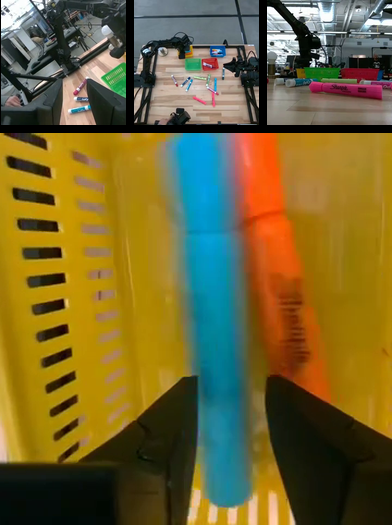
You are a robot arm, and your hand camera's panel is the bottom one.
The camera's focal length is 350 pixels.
[request] Is the orange marker located at (271, 275) within 0.67 inches of the gripper's line of approach?
[reply] Nope
[request] move needed by the fingertips to reach the blue marker located at (211, 306), gripper frame
Give it in inches. Round it.
[reply] 0 inches to the left, 1 inch up, 0 inches back
[request] Before approaching the yellow basket located at (48, 296), how far must I move horizontally and vertically to be lined up (inches)? Round it.
[reply] 2 inches to the left, 1 inch up
